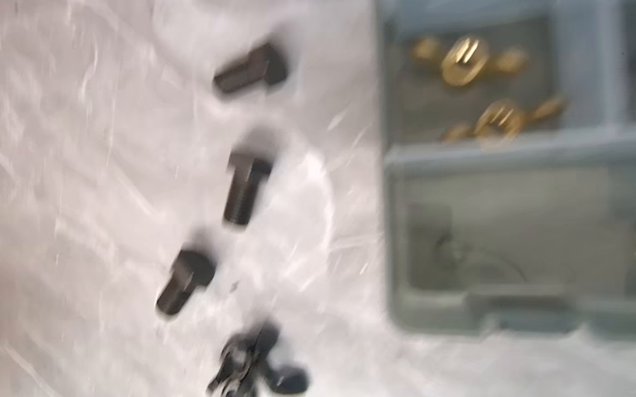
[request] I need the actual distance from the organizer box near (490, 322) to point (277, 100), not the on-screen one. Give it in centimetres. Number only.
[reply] 15.2
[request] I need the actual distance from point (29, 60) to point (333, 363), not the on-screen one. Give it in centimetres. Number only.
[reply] 29.7
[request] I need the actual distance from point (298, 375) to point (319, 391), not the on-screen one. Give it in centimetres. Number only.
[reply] 1.4
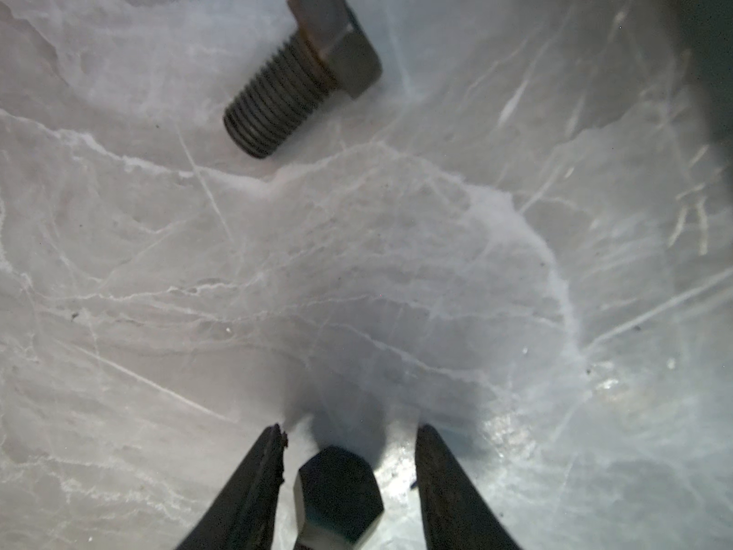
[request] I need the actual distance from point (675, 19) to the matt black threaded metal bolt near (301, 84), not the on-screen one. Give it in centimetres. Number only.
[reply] 8.7
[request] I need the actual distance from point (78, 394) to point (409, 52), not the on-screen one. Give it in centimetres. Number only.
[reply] 16.3
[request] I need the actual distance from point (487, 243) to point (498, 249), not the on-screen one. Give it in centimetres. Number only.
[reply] 0.3
